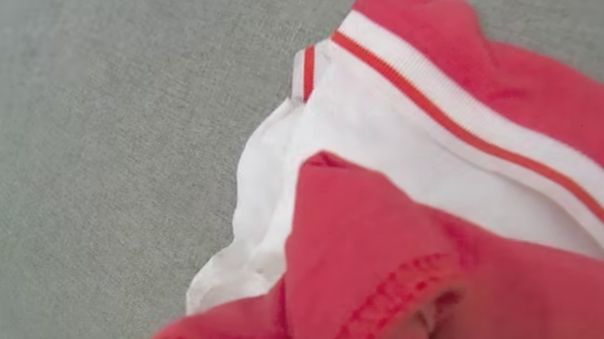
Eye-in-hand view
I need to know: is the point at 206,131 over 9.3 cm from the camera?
Yes

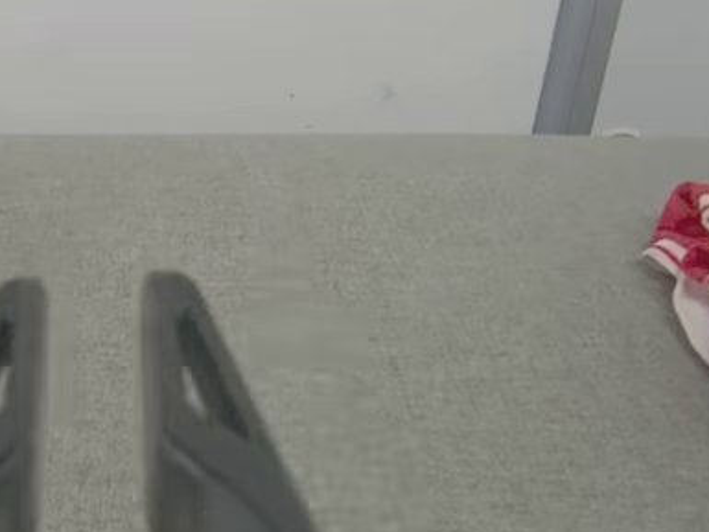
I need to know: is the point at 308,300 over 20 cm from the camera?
Yes

